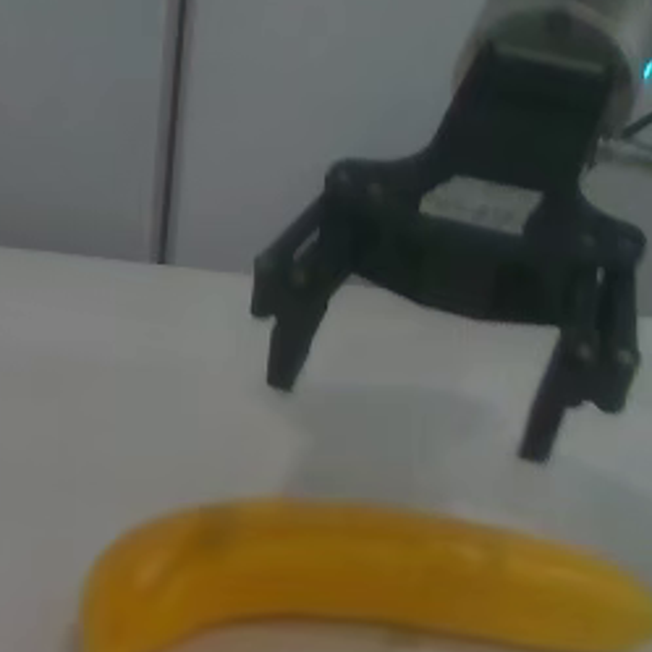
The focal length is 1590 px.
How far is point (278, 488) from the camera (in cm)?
59.7
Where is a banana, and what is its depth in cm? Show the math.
Location: (378, 579)
Edges: (77, 619), (597, 559)
Apparent size = √((597 - 77)² + (619 - 559)²) = 523 px
Real size ≈ 16.2 cm
Depth = focal length · real size / apparent size = 1590 · 16.2 / 523 = 49.3 cm
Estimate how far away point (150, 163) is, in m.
0.86
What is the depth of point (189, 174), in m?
0.86
